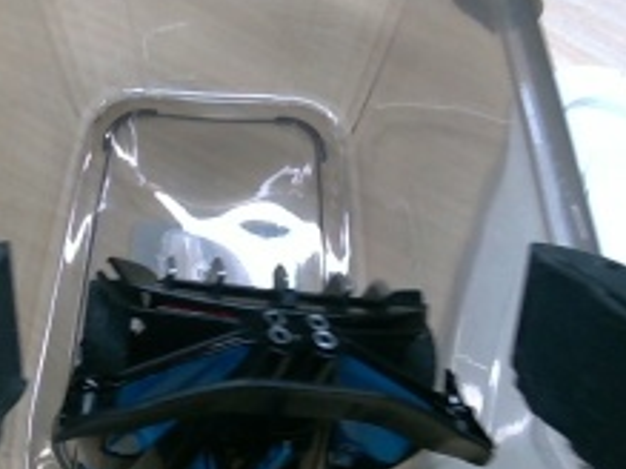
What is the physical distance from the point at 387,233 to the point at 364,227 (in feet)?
0.033

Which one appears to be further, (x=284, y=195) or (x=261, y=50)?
(x=261, y=50)

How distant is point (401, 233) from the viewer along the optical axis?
283 mm

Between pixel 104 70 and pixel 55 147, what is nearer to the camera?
pixel 55 147

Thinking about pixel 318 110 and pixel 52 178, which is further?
pixel 318 110

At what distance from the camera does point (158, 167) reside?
0.281m

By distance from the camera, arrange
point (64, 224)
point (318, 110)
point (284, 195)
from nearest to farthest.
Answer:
point (64, 224) < point (284, 195) < point (318, 110)

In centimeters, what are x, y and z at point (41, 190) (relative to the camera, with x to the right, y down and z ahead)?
(-12.3, -2.0, 26.6)

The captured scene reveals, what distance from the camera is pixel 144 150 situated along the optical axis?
28.5 cm

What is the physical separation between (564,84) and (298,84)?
12.7 centimetres

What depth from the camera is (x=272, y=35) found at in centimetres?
32.9

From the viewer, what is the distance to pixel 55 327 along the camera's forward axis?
238 millimetres

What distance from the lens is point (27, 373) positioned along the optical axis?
22.8 centimetres

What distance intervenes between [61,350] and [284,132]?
0.469 ft

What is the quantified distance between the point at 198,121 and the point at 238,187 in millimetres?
42

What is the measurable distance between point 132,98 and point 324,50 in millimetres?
104

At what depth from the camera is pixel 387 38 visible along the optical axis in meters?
0.339

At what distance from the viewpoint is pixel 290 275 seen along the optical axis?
264 mm

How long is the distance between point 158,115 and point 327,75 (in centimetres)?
8.9

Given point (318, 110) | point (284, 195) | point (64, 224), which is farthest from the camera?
point (318, 110)

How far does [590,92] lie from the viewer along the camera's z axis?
1.055 ft

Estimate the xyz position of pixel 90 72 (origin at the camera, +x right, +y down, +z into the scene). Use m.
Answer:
(-0.113, -0.082, 0.301)

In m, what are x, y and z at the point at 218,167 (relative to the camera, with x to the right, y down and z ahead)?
(-0.044, -0.031, 0.286)
